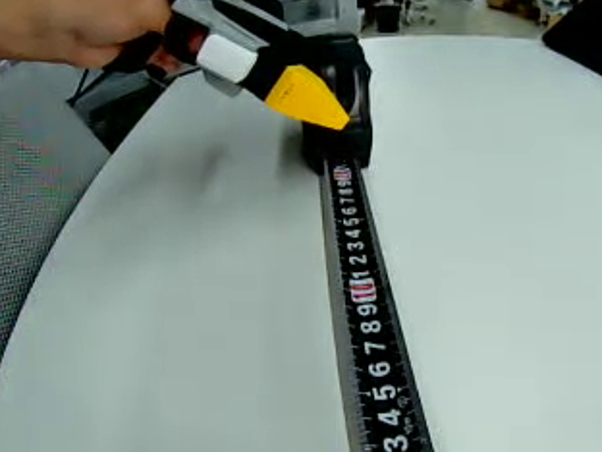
How far back from the lens is point (510,400)?
about 13.6 cm
Is point (103,194) in excess of 90 cm from the lens? Answer yes or no.
no
Identify whichever of point (313,259) and point (220,416) lies farther from the camera.
point (313,259)
How far does the camera sit from point (224,105)?
about 48.2 cm
